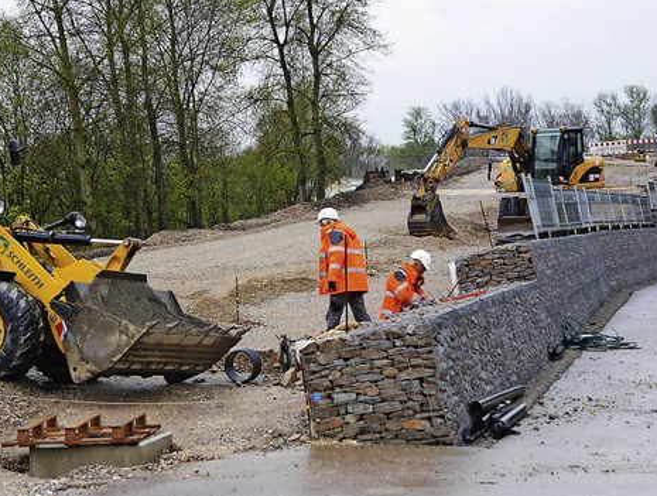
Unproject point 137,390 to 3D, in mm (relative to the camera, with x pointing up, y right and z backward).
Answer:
(-1717, -2295, -13406)

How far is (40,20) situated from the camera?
3302 centimetres

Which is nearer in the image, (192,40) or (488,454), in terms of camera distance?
(488,454)

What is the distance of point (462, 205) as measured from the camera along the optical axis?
43687 millimetres

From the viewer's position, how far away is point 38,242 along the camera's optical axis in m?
13.3

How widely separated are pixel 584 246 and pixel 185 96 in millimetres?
21369

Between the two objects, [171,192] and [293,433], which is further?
[171,192]

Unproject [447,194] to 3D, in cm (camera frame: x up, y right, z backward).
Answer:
(236, 521, -4920)

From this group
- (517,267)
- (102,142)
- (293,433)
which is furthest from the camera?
(102,142)

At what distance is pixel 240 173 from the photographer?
150 ft

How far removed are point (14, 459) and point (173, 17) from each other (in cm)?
3134

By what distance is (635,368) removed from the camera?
15.7 meters

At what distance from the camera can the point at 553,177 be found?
36327 millimetres

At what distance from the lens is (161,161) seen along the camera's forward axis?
139 ft

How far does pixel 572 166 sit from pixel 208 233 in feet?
39.7

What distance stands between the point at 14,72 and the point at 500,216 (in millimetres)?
16804

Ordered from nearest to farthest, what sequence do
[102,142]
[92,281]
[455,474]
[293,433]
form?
[455,474]
[293,433]
[92,281]
[102,142]

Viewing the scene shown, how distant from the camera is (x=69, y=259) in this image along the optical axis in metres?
13.8

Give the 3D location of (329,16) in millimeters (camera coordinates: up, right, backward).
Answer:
(9222, 60, -44177)

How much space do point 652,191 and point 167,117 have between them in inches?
687

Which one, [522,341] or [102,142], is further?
[102,142]

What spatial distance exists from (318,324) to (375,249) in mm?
10653

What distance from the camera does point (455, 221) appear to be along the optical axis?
3682cm
